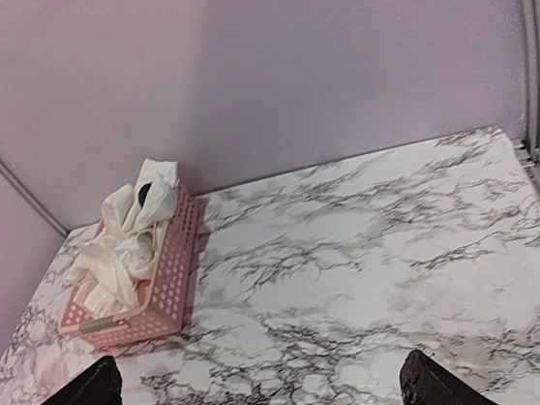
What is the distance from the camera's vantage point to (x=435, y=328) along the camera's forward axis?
11.43 inches

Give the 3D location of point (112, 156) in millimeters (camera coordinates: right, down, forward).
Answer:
(-334, -99, 645)

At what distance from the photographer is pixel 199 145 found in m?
0.587

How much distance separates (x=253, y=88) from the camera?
48.8 centimetres

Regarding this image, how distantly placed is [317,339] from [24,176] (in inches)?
34.93

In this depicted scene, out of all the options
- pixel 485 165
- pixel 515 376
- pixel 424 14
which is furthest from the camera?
pixel 485 165

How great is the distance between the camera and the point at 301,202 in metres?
0.522

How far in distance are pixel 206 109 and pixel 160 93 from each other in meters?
0.086

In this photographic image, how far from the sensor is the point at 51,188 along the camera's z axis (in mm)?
768

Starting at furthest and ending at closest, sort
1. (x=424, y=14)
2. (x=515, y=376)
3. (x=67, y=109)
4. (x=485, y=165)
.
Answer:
(x=67, y=109), (x=485, y=165), (x=424, y=14), (x=515, y=376)

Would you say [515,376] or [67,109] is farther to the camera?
[67,109]

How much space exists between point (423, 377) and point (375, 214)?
37.2 centimetres

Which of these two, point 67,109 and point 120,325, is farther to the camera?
point 67,109

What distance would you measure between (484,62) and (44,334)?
973 mm

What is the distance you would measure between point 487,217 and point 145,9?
0.548 meters

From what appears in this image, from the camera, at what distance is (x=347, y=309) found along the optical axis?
35.5cm

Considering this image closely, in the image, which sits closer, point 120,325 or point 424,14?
point 424,14

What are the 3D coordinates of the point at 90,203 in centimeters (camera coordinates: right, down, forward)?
(-47.2, 0.3, 78.2)

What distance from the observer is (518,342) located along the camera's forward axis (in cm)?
23.5

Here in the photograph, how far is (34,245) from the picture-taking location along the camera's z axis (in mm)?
804

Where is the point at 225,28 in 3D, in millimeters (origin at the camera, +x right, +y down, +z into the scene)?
(-61, -247, 423)

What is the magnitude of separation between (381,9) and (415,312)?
37.1cm

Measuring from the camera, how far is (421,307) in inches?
12.40
